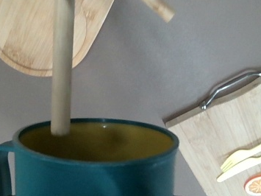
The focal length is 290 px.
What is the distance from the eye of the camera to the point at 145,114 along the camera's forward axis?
0.451 metres

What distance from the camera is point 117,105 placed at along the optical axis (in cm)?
43.6

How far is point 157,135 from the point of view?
0.490ft

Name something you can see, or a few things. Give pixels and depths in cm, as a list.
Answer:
- stand (62,59): 13.3 cm

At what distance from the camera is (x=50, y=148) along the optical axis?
0.492 ft

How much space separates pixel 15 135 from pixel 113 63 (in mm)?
284

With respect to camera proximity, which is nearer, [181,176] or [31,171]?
[31,171]

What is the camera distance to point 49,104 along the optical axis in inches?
16.54

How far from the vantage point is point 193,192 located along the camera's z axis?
22.06 inches

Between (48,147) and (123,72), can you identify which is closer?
(48,147)

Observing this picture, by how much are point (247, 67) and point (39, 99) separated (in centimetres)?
31.1

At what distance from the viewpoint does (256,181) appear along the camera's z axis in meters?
0.534

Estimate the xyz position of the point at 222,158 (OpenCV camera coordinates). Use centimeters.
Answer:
(16.0, 10.6, 50.0)

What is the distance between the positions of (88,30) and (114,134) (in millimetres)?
231

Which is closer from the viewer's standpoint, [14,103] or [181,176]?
[14,103]

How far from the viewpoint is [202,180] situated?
1.720 feet

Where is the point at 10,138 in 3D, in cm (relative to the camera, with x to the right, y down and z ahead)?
(-19.4, 6.6, 44.3)

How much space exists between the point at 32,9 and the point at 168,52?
188 mm
